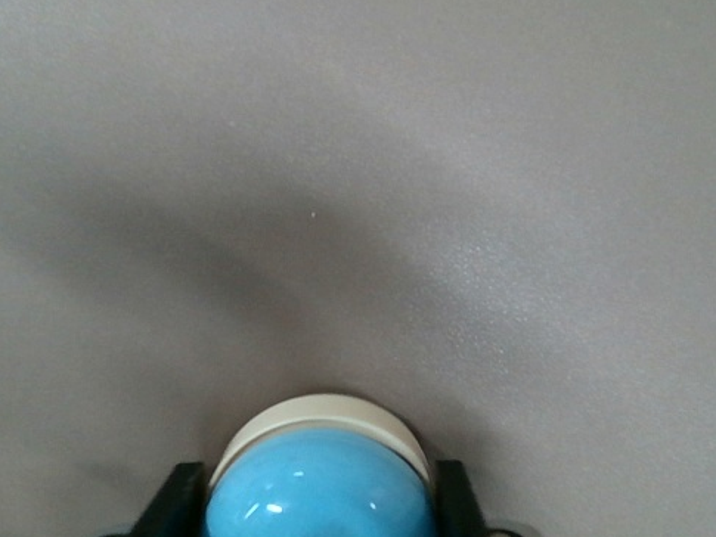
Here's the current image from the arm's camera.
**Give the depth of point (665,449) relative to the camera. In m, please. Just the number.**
0.159

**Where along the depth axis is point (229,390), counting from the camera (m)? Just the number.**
0.154

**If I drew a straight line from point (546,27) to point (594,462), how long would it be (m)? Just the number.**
0.120

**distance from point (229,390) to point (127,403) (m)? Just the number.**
0.028

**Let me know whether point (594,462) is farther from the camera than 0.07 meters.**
yes

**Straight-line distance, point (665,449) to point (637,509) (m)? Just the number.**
0.019

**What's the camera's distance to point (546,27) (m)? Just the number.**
0.152

